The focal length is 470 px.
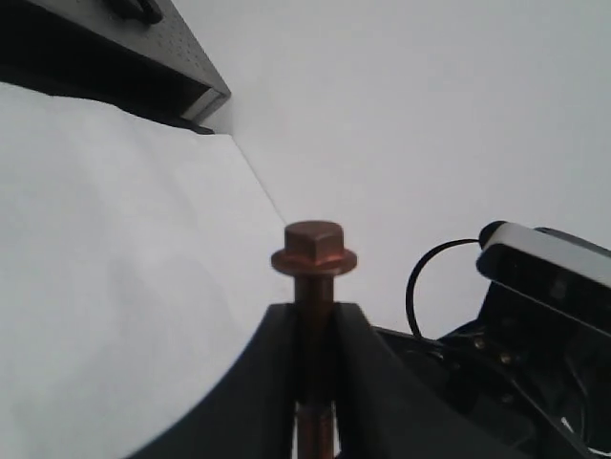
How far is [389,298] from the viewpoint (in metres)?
0.749

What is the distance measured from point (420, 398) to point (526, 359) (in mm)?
168

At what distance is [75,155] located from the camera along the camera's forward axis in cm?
44.8

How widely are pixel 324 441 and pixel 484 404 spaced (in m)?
0.119

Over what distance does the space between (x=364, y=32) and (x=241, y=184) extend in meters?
0.311

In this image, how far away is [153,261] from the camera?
446mm

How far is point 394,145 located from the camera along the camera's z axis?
2.431 ft

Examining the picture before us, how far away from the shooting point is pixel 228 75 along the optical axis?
0.841 m

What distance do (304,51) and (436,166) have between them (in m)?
0.292

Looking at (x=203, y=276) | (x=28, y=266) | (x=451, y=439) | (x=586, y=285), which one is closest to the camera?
(x=451, y=439)

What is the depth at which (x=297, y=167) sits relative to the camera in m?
0.800

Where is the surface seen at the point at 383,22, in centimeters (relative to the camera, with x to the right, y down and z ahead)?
(12.1, -29.2, 74.2)

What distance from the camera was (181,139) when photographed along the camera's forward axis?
0.676 meters

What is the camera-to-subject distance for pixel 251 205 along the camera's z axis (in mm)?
744

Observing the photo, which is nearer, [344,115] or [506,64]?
[506,64]

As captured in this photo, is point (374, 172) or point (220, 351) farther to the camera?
point (374, 172)

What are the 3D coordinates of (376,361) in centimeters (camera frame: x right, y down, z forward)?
(1.3, 2.8, 8.6)

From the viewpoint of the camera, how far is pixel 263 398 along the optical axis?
0.247 ft

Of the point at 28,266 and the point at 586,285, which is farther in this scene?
the point at 28,266

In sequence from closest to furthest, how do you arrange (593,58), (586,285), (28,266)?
(586,285), (28,266), (593,58)

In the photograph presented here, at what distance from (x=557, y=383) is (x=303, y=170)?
2.009 ft

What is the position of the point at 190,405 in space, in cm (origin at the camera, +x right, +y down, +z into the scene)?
(-9.1, 15.5, 37.5)

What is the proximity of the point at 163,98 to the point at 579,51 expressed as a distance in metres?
0.591
